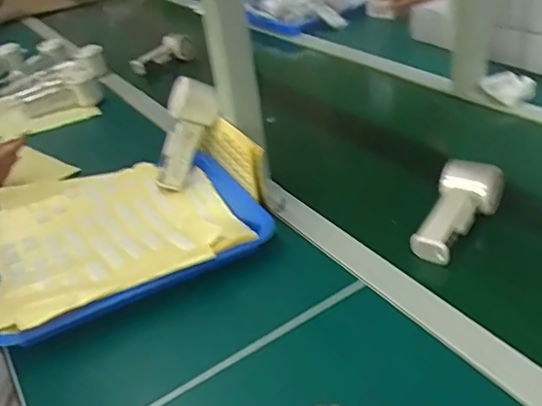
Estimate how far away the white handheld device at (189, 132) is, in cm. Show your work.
Opposite edges: (199, 81), (172, 190)
Physical size ≈ 15.8 cm
Apparent size = √((199 − 172)² + (190 − 81)²) = 112 px
Focal length ≈ 560 px
Distance from the camera = focal length × physical size / apparent size = 560 × 15.8 / 112 = 79.0 cm
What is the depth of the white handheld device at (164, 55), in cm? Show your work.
Opposite edges: (129, 63), (192, 43)
Physical size ≈ 15.8 cm
Apparent size = √((192 − 129)² + (63 − 43)²) = 66 px
Distance from the camera = focal length × physical size / apparent size = 560 × 15.8 / 66 = 134.1 cm
